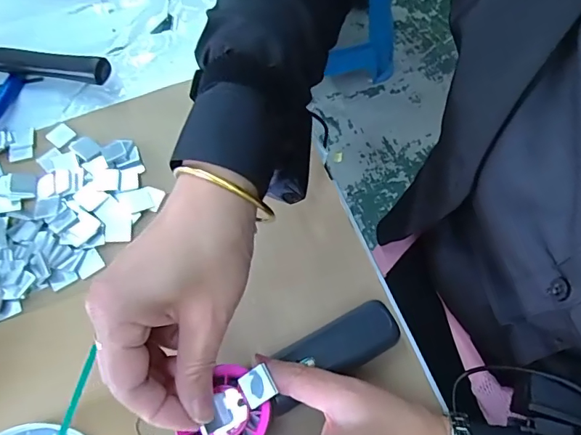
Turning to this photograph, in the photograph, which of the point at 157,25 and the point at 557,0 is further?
the point at 157,25

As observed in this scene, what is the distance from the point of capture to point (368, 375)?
33.0cm

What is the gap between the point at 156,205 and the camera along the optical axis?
40.4 cm

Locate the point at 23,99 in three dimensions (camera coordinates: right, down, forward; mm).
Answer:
(-252, -112, 463)

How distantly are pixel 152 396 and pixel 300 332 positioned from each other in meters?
0.13

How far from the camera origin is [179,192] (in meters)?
0.25

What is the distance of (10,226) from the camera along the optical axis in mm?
406

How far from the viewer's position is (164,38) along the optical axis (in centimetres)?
49.4

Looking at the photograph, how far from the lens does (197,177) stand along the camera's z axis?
251mm

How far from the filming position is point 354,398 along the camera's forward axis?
0.880ft

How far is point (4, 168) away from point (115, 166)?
100 millimetres

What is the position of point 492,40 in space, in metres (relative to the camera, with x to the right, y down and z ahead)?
(0.099, -0.087, 0.217)

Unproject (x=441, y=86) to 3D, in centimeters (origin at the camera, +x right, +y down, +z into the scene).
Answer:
(44.4, -38.3, 130.9)

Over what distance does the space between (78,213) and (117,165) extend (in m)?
0.05

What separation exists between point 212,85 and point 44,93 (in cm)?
28.0

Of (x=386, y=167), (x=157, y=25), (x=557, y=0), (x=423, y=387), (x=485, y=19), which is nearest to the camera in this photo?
(x=557, y=0)

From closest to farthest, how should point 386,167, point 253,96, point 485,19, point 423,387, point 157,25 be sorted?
point 485,19, point 253,96, point 423,387, point 157,25, point 386,167

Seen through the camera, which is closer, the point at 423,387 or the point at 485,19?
the point at 485,19

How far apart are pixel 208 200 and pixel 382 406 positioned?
0.16 meters

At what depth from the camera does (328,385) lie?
274mm

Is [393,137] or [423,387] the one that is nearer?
[423,387]

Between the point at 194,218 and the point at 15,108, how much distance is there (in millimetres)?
316

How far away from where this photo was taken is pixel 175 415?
9.97 inches
